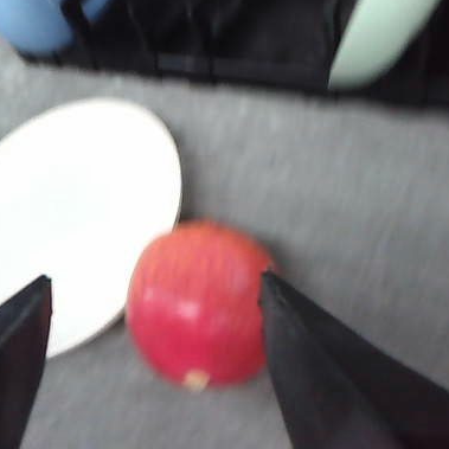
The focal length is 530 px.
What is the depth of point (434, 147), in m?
0.304
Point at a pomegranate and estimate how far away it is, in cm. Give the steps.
Location: (192, 312)
Endpoints: (187, 386), (210, 221)
Span in the image = √((210 - 187)² + (386 - 221)²) = 167 px
Real span ≈ 7.7 cm
Distance from the camera = focal length × real span / span in the image = 530 × 7.7 / 167 = 24.4 cm
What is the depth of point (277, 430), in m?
0.256
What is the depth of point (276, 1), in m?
0.422
